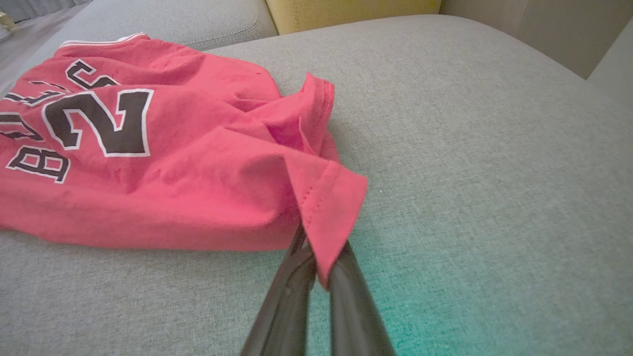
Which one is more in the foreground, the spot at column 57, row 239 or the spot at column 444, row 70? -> The spot at column 57, row 239 is closer to the camera.
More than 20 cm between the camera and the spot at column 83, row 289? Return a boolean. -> False
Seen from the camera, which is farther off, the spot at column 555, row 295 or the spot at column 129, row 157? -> That's the spot at column 129, row 157.
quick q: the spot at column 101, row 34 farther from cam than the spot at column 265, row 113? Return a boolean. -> True
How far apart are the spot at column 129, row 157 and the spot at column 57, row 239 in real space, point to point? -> Best guess: 6.2 cm.
